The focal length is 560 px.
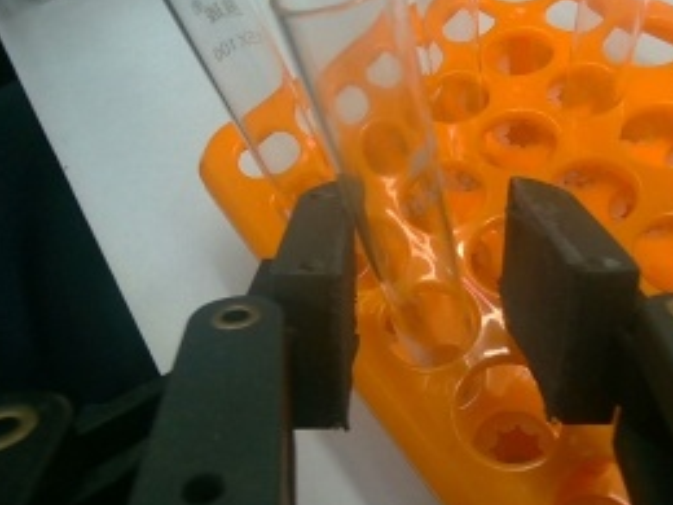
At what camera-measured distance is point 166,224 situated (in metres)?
0.214

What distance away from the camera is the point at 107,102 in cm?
26.8

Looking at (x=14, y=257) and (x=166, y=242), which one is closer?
(x=166, y=242)

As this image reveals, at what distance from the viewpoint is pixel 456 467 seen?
9.9cm

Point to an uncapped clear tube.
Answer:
(361, 89)

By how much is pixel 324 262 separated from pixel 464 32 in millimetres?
84

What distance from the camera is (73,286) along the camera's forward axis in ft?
1.068

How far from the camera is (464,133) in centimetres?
13.2

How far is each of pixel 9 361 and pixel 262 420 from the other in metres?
0.293

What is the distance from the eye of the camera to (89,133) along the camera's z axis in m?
0.258

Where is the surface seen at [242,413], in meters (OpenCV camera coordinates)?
(-0.009, 0.016, 0.057)

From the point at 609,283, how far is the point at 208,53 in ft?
0.260

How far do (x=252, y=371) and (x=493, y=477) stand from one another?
2.20 inches

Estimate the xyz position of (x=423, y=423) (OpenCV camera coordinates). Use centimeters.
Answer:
(1.6, 3.2, 10.6)

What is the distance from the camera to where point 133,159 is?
240 millimetres

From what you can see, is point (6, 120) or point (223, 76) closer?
point (223, 76)

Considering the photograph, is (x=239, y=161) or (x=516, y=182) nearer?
(x=516, y=182)

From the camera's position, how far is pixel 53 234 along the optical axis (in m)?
0.338
